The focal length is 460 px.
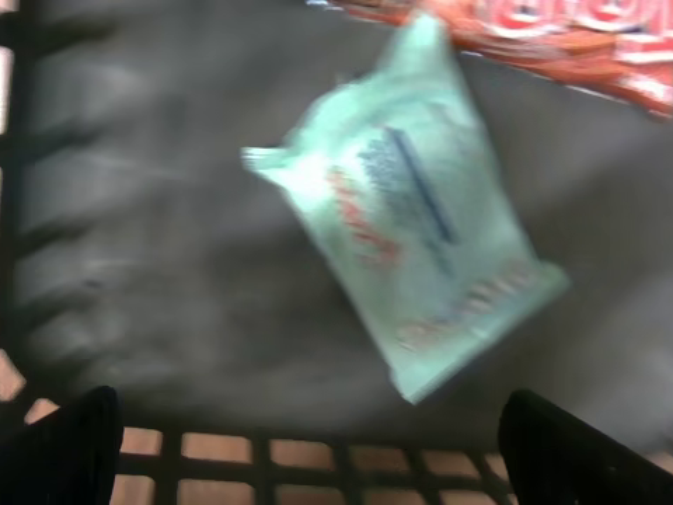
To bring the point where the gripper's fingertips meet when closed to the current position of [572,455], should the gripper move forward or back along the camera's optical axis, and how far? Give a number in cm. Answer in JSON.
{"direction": "back", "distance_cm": 2.4}

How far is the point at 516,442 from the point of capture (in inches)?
3.52

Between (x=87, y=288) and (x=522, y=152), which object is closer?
(x=87, y=288)

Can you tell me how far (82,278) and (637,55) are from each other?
0.235m

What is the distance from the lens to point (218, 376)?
19.4 centimetres

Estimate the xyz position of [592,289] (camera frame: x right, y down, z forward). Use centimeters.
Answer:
(12.7, 1.9, 23.4)

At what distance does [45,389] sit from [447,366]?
0.169 m

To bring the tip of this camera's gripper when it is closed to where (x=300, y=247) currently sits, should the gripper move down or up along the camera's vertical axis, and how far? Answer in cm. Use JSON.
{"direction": "up", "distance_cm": 3.6}

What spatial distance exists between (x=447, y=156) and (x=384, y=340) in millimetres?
80

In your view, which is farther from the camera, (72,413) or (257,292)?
(257,292)

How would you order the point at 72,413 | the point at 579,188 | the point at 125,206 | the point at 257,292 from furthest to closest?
the point at 579,188 > the point at 257,292 > the point at 125,206 > the point at 72,413

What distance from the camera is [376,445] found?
22.1 centimetres

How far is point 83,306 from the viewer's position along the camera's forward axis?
0.172 metres

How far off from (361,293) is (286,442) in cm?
7.8

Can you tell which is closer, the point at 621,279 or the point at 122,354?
the point at 122,354

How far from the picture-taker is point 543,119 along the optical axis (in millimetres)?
200

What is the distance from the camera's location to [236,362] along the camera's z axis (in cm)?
19.5

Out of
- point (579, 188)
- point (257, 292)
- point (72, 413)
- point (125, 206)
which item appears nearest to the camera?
point (72, 413)

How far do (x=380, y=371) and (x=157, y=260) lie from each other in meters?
0.112

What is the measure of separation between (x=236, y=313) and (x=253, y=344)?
0.016 m

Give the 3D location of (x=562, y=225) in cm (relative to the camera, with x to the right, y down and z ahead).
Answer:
(10.5, -1.3, 21.8)

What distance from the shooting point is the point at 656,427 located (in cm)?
26.7

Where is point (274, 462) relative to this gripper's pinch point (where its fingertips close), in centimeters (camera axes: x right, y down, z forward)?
(-2.0, 5.7, 9.9)

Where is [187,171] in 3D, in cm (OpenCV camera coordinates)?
(-5.6, -3.0, 16.8)

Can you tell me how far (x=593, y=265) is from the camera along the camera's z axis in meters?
0.230

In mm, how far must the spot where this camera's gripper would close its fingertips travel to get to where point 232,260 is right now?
99

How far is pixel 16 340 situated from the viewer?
0.164 m
